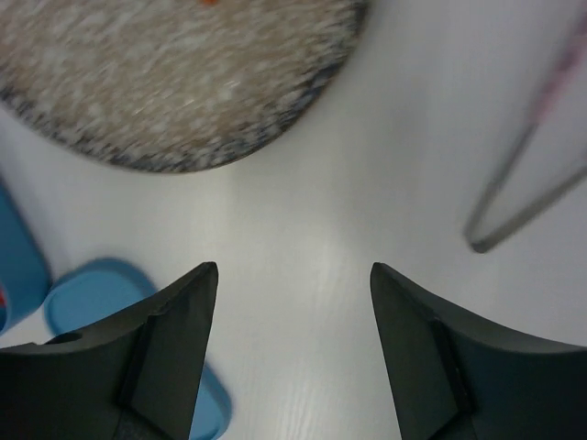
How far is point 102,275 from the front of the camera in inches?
10.80

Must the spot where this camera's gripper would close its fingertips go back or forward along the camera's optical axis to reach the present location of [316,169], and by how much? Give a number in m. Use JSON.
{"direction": "forward", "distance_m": 0.091}

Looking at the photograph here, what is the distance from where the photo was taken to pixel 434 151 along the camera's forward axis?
22.7 centimetres

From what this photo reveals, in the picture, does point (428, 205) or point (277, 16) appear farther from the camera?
point (428, 205)

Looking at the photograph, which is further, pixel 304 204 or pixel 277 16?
pixel 304 204

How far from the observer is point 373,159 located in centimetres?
23.3

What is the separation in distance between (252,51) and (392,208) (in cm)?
13.3

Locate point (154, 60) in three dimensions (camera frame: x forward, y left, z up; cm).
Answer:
(22.5, 9.0, 10.3)

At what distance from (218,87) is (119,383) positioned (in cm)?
19.6

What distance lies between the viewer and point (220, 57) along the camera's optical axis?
0.219 metres

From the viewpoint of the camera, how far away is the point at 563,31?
0.199 meters

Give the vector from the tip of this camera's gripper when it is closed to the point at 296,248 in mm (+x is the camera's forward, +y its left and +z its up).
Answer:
(109, -1, 1)

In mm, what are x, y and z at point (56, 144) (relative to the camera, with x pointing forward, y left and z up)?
(256, 174, 57)

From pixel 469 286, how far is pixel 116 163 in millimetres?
253

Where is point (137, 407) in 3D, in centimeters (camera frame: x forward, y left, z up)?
(7.5, 3.4, -3.9)

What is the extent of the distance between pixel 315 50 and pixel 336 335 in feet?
0.653

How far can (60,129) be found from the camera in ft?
0.770

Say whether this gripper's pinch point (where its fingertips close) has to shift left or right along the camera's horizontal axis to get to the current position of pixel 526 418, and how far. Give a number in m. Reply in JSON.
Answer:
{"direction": "right", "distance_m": 0.037}

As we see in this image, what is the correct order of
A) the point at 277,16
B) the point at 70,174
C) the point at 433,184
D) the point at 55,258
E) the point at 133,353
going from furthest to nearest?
the point at 55,258 → the point at 70,174 → the point at 433,184 → the point at 277,16 → the point at 133,353

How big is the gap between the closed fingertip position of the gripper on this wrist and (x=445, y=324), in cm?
7.5

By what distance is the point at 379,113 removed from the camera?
0.736ft

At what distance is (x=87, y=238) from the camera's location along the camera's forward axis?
27.7cm

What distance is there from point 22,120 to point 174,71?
105 mm

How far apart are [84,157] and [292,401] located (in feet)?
0.800

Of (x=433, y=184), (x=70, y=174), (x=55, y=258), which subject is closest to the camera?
(x=433, y=184)

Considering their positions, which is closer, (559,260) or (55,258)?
(559,260)

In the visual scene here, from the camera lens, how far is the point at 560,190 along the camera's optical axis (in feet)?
0.733
